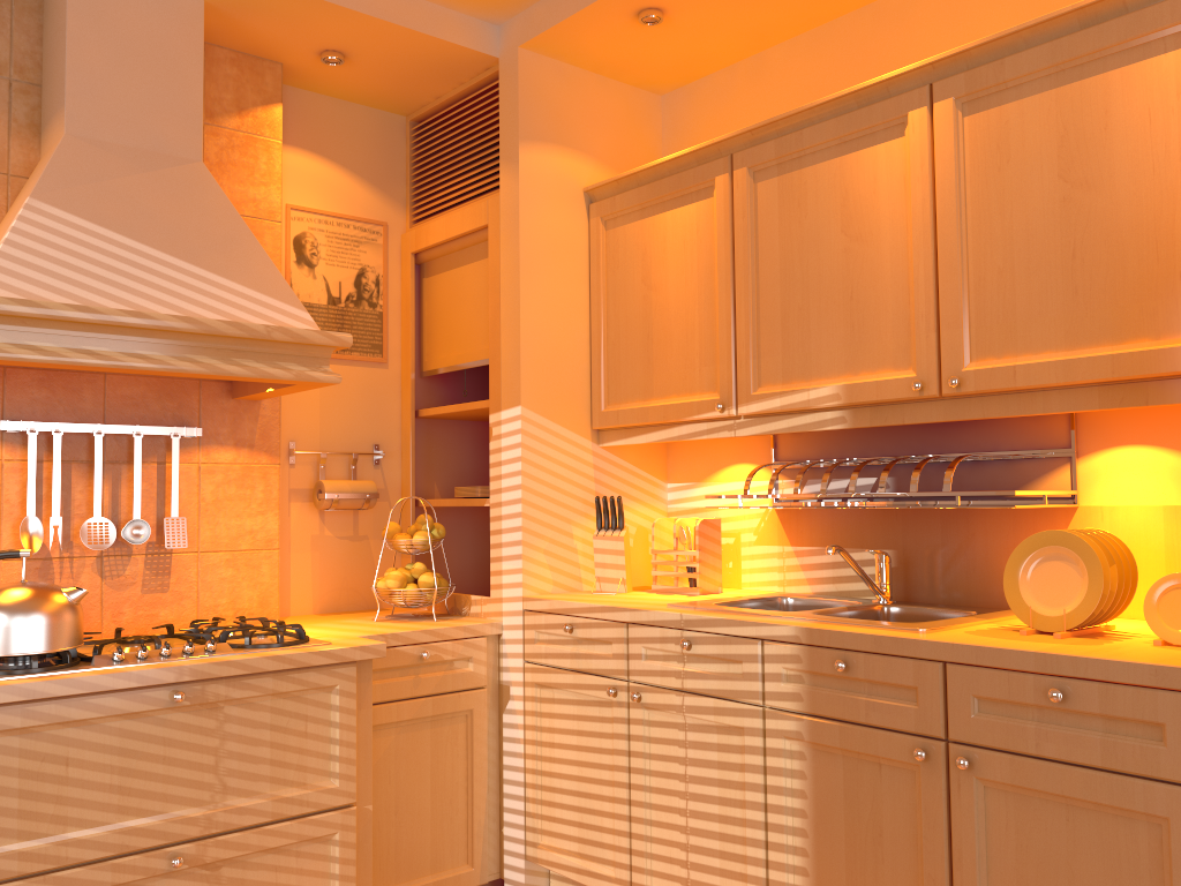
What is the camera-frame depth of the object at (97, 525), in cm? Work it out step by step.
Edge pixels: (103, 433), (87, 547)
Real size across the line of sight ~ 30.6 cm
Size in pixels = sqrt((103 - 87)**2 + (547 - 433)**2) = 115 px
Focal length ~ 1020 px
Distance from the camera = focal length * real size / size in pixels = 1020 * 30.6 / 115 = 271.4 cm
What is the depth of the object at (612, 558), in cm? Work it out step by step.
Edge pixels: (611, 531), (613, 593)
Real size across the line of sight ~ 18.8 cm
Size in pixels = sqrt((613 - 611)**2 + (593 - 531)**2) = 62 px
Distance from the camera = focal length * real size / size in pixels = 1020 * 18.8 / 62 = 309.3 cm
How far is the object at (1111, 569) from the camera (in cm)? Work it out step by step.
Edge pixels: (1095, 529), (1101, 623)
Real size across the line of sight ~ 19.3 cm
Size in pixels = sqrt((1101 - 1095)**2 + (623 - 529)**2) = 94 px
Distance from the camera = focal length * real size / size in pixels = 1020 * 19.3 / 94 = 209.4 cm
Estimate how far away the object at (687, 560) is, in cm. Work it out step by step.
Edge pixels: (686, 517), (686, 594)
Real size across the line of sight ~ 22.9 cm
Size in pixels = 594 - 517 = 77 px
Distance from the camera = focal length * real size / size in pixels = 1020 * 22.9 / 77 = 303.4 cm
